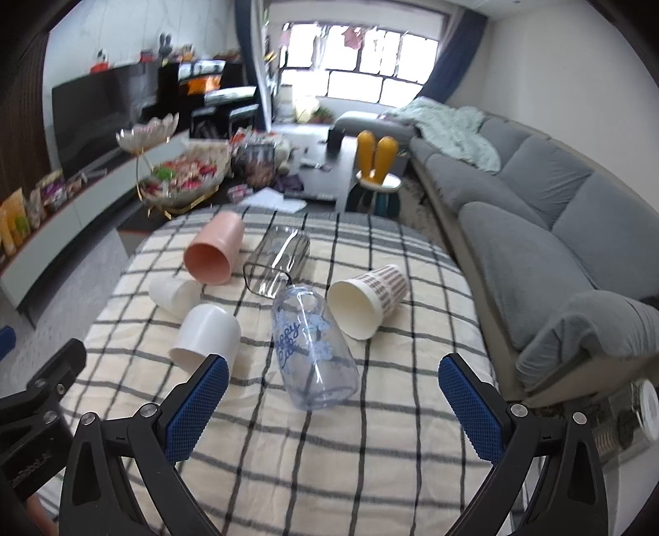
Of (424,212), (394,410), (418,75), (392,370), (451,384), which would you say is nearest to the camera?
(451,384)

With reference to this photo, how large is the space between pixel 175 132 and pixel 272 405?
8.137ft

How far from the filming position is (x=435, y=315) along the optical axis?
1.105 feet

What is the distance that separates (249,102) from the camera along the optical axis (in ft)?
7.837

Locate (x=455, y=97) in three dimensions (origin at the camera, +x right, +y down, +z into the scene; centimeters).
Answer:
(151.8, -230.3, 223.7)

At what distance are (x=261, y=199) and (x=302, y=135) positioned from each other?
38.36 inches

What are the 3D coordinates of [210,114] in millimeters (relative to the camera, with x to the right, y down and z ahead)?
(-1222, -1685, 1887)

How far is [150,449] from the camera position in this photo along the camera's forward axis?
0.043 m

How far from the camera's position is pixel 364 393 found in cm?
25.1

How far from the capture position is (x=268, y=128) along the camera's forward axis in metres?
2.794

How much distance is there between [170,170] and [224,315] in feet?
2.115

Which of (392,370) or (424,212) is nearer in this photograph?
(392,370)

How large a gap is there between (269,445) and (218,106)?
9.013 ft

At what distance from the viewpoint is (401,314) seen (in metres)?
0.333

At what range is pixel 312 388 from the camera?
198mm

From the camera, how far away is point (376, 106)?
3.616 metres

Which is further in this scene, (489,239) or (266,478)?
(489,239)

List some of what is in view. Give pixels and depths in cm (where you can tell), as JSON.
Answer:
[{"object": "clear blue-printed cup", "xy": [313, 351]}, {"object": "pink cup", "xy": [212, 254]}, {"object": "patterned paper cup", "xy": [367, 299], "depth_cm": 25.9}, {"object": "yellow-eared stool", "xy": [377, 173], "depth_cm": 122.5}, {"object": "grey sofa", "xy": [556, 231]}, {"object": "small white paper cup", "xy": [173, 293], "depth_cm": 25.5}]
